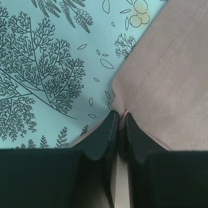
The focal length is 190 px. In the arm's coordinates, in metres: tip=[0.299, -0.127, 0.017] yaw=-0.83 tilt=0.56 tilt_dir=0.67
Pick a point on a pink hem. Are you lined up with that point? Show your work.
Pink hem: pixel (127, 105)
Going straight down, the gripper lands at: (120, 115)
Offset right in the picture ≈ 0.006 m
Offset up in the picture ≈ 0.008 m
Picture right, in the arm's axes = (cos(yaw), sin(yaw)) = (cos(-0.83), sin(-0.83)) = (0.675, -0.738)
Picture up, in the arm's axes = (-sin(yaw), cos(yaw)) = (0.738, 0.675)
Move = offset right * picture right + offset up * picture up = 0.006 * (0.675, -0.738) + 0.008 * (0.738, 0.675) = (0.010, 0.001) m
New position = tip + move = (0.299, -0.127) + (0.010, 0.001) = (0.309, -0.126) m
Distance to move = sqrt(0.010^2 + 0.001^2) = 0.010 m
Lined up (within 0.02 m)? 0.010 < 0.02, so yes
